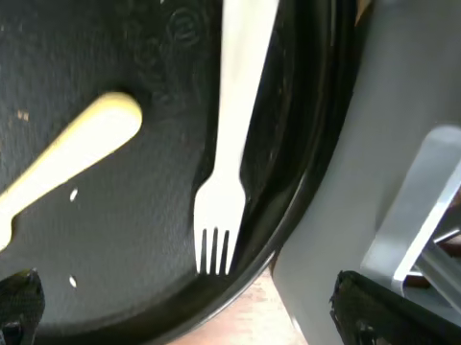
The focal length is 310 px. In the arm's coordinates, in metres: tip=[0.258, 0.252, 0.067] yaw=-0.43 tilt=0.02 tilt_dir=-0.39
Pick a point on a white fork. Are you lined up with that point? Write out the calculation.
White fork: at (250, 14)
Where the gripper would land: (186, 180)
Offset right in the image ≈ 0.025 m
Offset up in the image ≈ 0.077 m
Image right, in the arm's axes = (cos(yaw), sin(yaw)) = (cos(-0.43), sin(-0.43)) = (0.909, -0.417)
Image up, in the arm's axes = (-sin(yaw), cos(yaw)) = (0.417, 0.909)
Move = offset right · image right + offset up · image up = 0.025 · (0.909, -0.417) + 0.077 · (0.417, 0.909) = (0.055, 0.060) m
Goal = tip + move = (0.258, 0.252) + (0.055, 0.060) = (0.313, 0.312) m
Length of the move = √(0.055² + 0.060²) = 0.081 m
Lined up (within 0.02 m)? 0.081 ≥ 0.02, so no
